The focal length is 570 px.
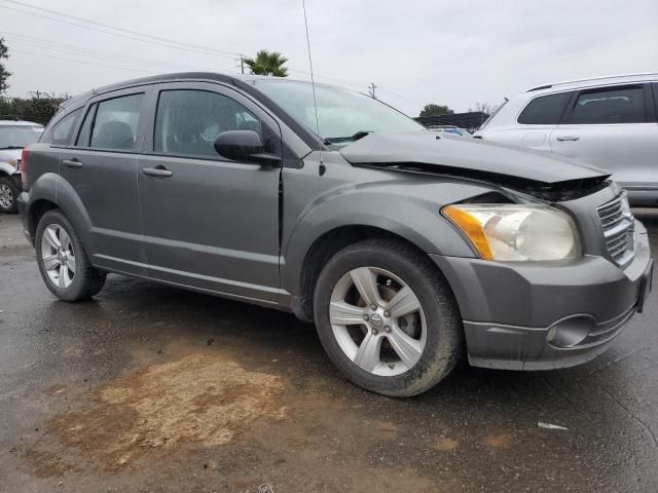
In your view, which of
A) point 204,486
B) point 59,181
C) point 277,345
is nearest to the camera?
point 204,486

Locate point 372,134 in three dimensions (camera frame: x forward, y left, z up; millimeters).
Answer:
(3191, -246, 633)

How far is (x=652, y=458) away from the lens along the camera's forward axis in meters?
2.27

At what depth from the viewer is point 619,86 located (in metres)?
6.39

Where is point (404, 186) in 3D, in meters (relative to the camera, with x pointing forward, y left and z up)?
(2.67, -0.36, 0.28)

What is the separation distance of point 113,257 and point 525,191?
2.90 m

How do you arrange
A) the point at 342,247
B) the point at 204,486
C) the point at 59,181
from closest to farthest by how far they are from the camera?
the point at 204,486, the point at 342,247, the point at 59,181

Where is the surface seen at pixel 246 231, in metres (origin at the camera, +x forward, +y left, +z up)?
(3.24, 0.47, 0.09)

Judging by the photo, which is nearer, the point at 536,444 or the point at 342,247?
the point at 536,444

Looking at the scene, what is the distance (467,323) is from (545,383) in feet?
2.52

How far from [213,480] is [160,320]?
214 cm

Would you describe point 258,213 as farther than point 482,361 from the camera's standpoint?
Yes

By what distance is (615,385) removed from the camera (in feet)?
9.51

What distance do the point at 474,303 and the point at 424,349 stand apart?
35 centimetres

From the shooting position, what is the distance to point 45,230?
467 centimetres

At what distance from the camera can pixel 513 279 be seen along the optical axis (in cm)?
238

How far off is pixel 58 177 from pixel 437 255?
3.24 meters

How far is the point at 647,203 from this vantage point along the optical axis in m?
6.39

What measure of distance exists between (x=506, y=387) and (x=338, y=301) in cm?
97

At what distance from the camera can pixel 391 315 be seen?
108 inches

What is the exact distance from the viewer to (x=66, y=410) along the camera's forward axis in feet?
9.34

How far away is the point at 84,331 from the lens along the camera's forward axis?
13.2ft

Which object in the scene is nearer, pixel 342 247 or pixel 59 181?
pixel 342 247
